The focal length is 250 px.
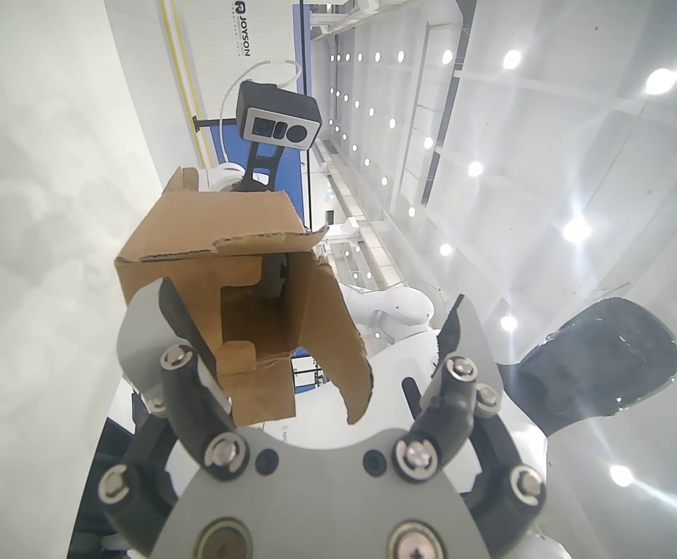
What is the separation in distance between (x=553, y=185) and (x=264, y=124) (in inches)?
179.25

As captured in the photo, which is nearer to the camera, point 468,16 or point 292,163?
point 292,163

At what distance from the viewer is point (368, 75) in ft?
19.263

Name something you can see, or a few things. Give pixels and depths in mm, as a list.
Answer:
- carton (212,250): 102 mm

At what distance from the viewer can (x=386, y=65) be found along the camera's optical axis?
5.303 metres

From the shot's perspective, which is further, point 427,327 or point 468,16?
point 468,16

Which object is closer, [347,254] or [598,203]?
[598,203]

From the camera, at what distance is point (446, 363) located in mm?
79

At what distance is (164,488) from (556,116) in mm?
4789

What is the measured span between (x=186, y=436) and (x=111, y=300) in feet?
1.391

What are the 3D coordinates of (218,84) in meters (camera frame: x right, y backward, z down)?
(-0.983, -2.280, -1.877)

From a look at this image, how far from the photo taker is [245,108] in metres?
0.186

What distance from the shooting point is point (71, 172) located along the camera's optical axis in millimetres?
301

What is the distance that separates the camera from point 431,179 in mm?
5110

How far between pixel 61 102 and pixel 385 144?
675.2cm

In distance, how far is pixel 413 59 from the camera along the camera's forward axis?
15.329 ft

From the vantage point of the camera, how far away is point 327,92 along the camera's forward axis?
6769mm

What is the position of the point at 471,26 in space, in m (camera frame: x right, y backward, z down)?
(2.350, -3.633, -4.084)
